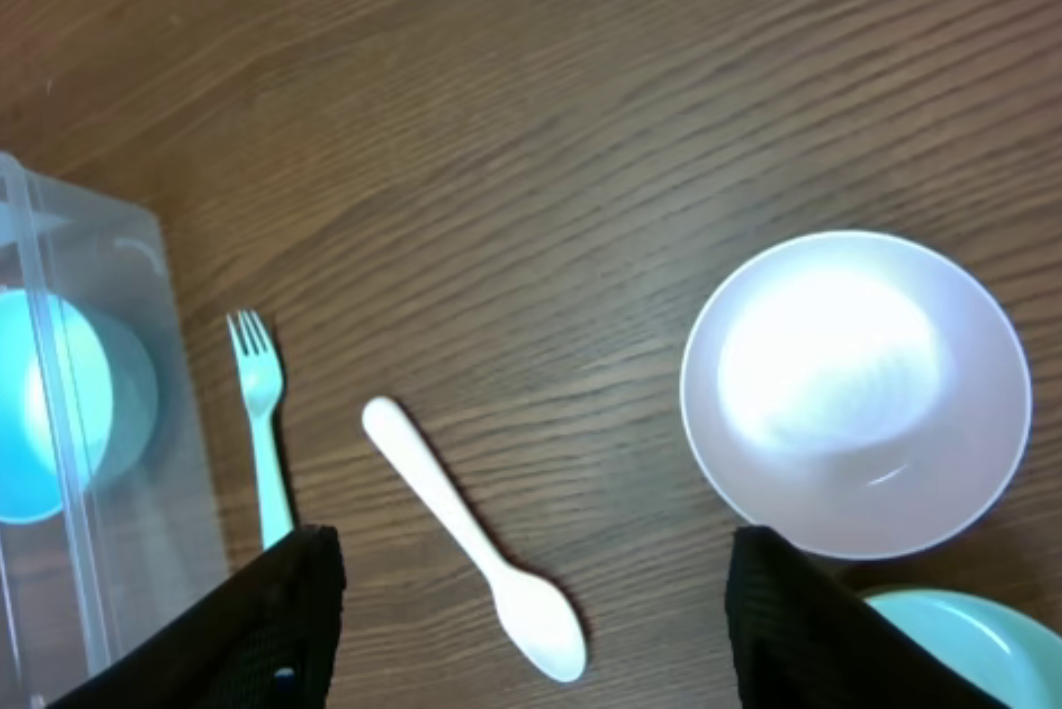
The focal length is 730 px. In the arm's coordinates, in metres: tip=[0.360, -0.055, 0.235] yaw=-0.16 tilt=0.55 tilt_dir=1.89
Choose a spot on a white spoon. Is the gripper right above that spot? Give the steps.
White spoon: pixel (536, 617)
Spot straight below the gripper: (673, 408)
Gap right in the image ≈ -0.061 m
Gap up in the image ≈ -0.095 m
Image right, in the arm's axes = (cos(yaw), sin(yaw)) = (cos(-0.16), sin(-0.16)) = (0.987, -0.159)
Image up, in the arm's axes = (-sin(yaw), cos(yaw)) = (0.159, 0.987)
Move = gap right * image right + gap up * image up = -0.061 * (0.987, -0.159) + (-0.095) * (0.159, 0.987) = (-0.075, -0.084) m
Target = tip + move = (0.360, -0.055) + (-0.075, -0.084) = (0.285, -0.139) m
Distance to move = sqrt((-0.075)^2 + (-0.084)^2) = 0.113 m
Lined up (within 0.02 m)? 0.113 >= 0.02, so no
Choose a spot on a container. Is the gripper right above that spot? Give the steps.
Container: pixel (151, 539)
Spot straight below the gripper: (673, 408)
Gap right in the image ≈ -0.243 m
Gap up in the image ≈ -0.065 m
Image right, in the arm's axes = (cos(yaw), sin(yaw)) = (cos(-0.16), sin(-0.16)) = (0.987, -0.159)
Image up, in the arm's axes = (-sin(yaw), cos(yaw)) = (0.159, 0.987)
Move = gap right * image right + gap up * image up = -0.243 * (0.987, -0.159) + (-0.065) * (0.159, 0.987) = (-0.250, -0.026) m
Target = tip + move = (0.360, -0.055) + (-0.250, -0.026) = (0.110, -0.081) m
Distance to move = sqrt((-0.250)^2 + (-0.026)^2) = 0.251 m
Lined up (within 0.02 m)? 0.251 >= 0.02, so no
